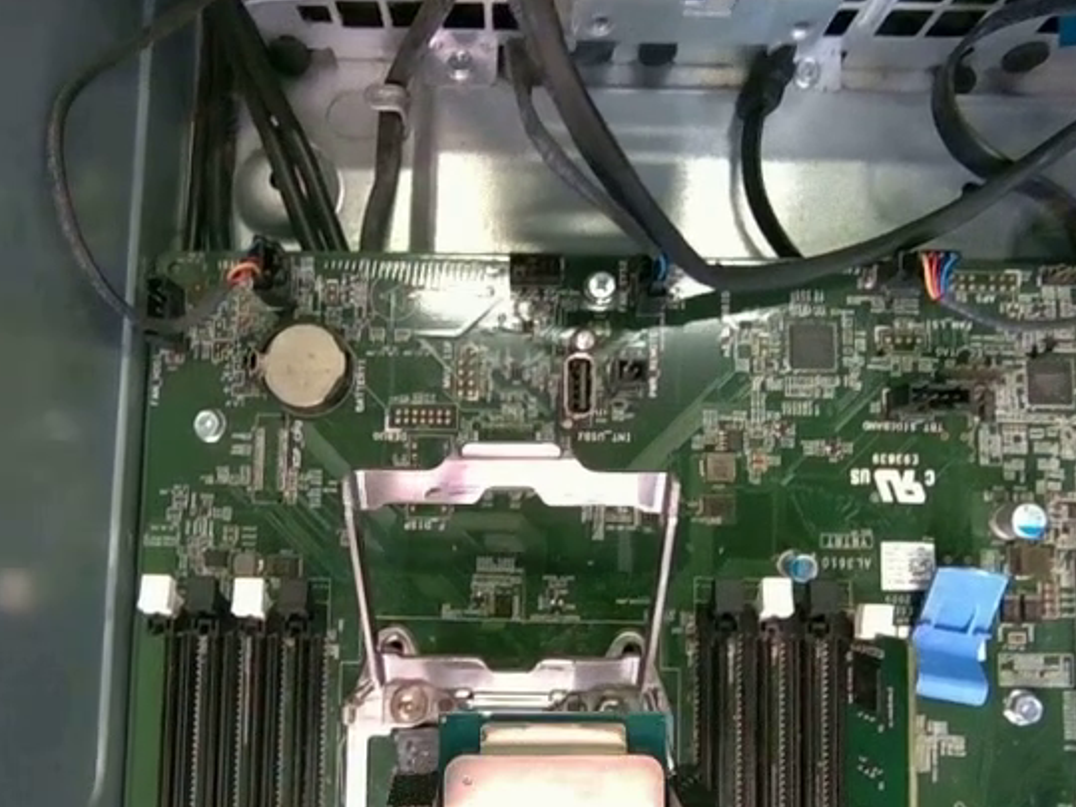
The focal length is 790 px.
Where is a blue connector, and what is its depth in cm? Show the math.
Location: (963, 596)
Opposite edges: (943, 701), (966, 569)
Size in pixels = sqrt((966 - 943)**2 + (701 - 569)**2) = 134 px
Actual size ~ 3.1 cm
Distance = focal length * actual size / size in pixels = 790 * 3.1 / 134 = 18.3 cm
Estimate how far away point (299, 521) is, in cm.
18.9
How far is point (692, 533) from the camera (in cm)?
18.8
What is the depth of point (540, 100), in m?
0.21
